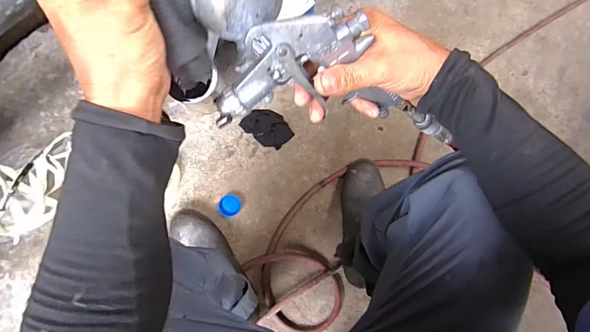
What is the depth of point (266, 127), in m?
0.78
